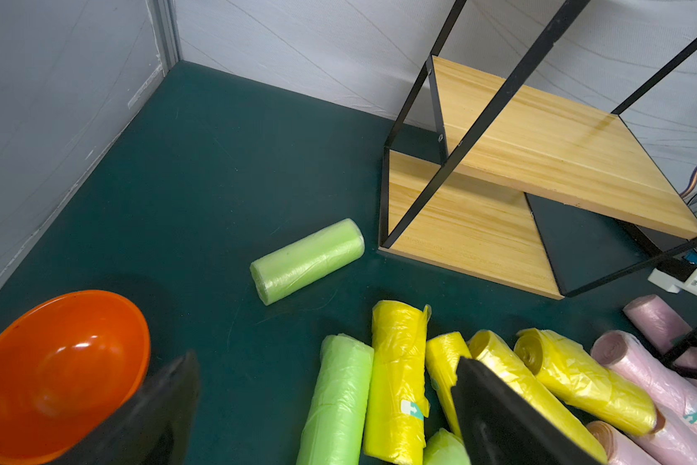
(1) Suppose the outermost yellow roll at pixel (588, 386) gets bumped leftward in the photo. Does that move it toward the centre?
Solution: Yes
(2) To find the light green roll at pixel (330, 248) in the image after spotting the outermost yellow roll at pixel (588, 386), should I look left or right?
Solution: Left
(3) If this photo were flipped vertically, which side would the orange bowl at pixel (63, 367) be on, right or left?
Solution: Left
